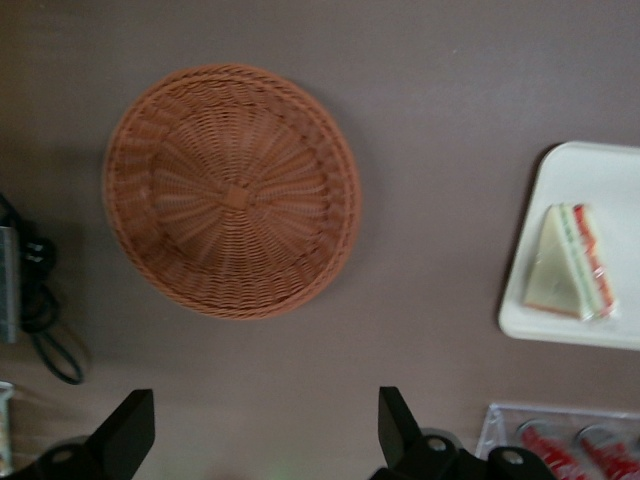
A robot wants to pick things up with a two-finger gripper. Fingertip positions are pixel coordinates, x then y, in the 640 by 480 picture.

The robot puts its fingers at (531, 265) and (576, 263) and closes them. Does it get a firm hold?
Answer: No

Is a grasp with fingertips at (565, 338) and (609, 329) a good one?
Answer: No

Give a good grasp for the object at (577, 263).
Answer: [[561, 284], [614, 272]]

